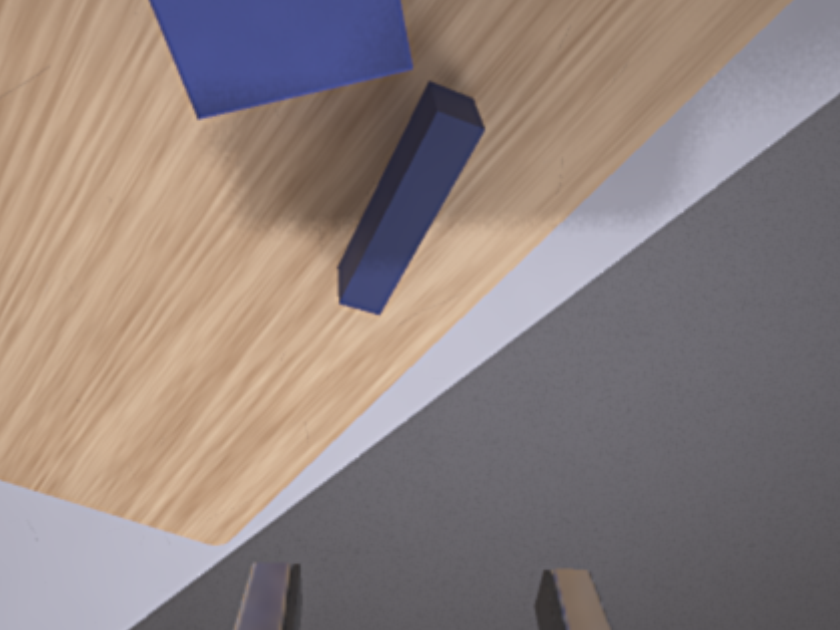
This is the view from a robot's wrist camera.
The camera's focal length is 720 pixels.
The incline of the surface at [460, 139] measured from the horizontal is 0°.
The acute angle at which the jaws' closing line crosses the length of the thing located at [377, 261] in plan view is 68°.
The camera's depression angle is 48°.
